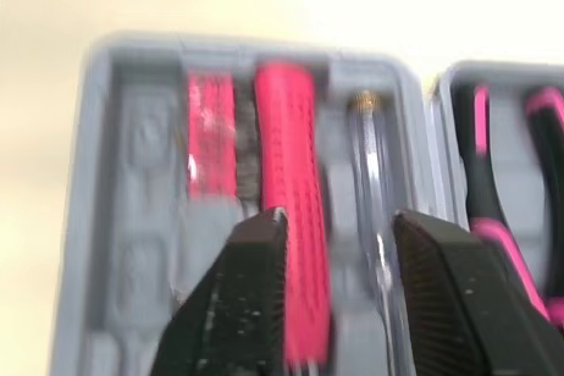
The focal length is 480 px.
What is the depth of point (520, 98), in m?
0.202
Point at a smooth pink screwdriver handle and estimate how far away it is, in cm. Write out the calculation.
Position in the image: (283, 84)
Endpoints: (281, 63), (305, 363)
Apparent span = √((305 − 281)² + (363 − 63)²) = 301 px
Actual span ≈ 10.5 cm
Depth = focal length × actual span / apparent span = 480 × 10.5 / 301 = 16.7 cm
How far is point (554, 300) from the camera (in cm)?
17.5
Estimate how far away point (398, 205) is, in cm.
17.5
